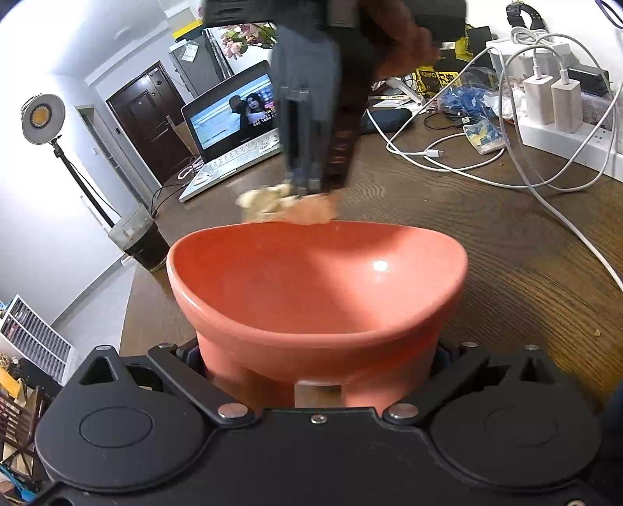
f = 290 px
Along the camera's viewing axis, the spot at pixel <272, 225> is sixteen centimetres out.
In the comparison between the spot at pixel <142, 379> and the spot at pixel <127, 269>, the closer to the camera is the spot at pixel <142, 379>.
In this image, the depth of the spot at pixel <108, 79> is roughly two hundred fifty-one centimetres.
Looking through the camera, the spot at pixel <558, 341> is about thirteen centimetres away.
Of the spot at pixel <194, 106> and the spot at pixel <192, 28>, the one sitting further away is the spot at pixel <192, 28>.
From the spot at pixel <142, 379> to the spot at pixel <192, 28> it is three hundred seventeen centimetres.
